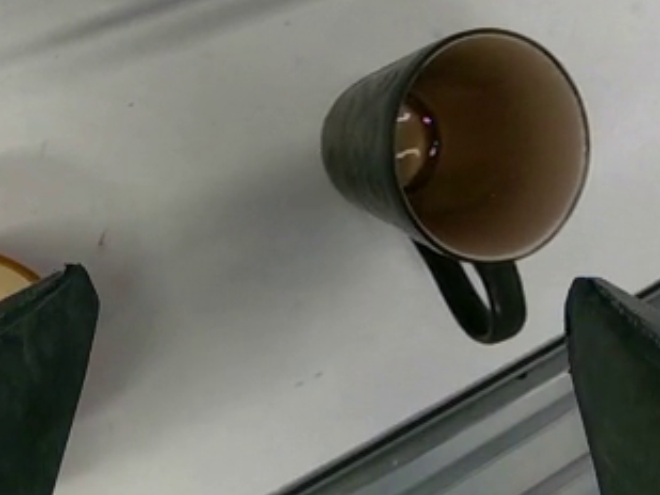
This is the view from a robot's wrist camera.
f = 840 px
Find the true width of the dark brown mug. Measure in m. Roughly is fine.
0.07 m
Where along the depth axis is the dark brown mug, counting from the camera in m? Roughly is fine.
0.31 m
